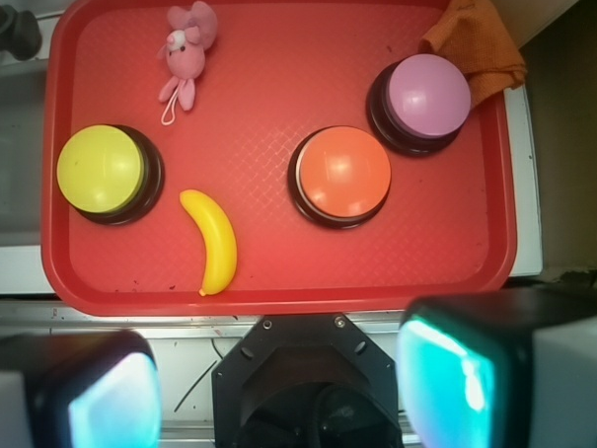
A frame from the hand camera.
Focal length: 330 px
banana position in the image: 214,241
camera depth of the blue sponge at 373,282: not found
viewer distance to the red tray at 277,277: 28 cm
